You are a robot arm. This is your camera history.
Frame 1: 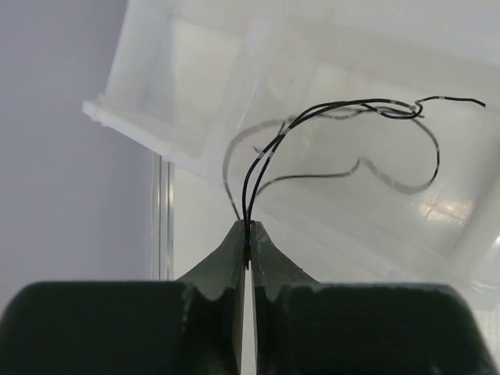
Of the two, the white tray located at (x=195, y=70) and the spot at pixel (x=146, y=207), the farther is the spot at pixel (x=146, y=207).
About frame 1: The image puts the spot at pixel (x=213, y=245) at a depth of 312 mm.
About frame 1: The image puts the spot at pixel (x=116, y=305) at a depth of 33 mm.
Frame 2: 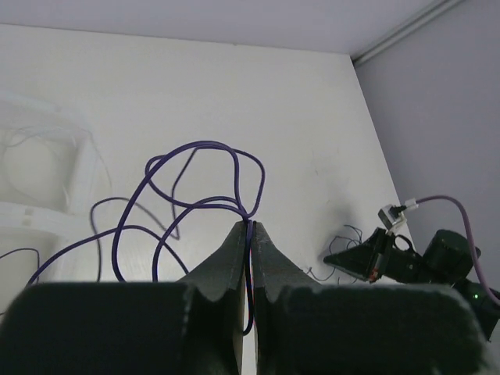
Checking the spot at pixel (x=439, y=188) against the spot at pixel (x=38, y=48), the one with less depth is the spot at pixel (x=38, y=48).
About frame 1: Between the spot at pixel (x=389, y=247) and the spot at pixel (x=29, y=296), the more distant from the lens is the spot at pixel (x=389, y=247).
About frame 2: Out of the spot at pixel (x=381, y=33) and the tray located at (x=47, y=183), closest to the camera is the tray located at (x=47, y=183).
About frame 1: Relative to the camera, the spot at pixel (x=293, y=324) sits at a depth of 33 mm.
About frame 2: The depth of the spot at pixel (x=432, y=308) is 32 mm.
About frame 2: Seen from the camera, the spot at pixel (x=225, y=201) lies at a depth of 509 mm.
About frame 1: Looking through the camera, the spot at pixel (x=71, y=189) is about 295 mm away.
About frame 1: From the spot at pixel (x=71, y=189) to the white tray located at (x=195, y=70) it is 165 mm.
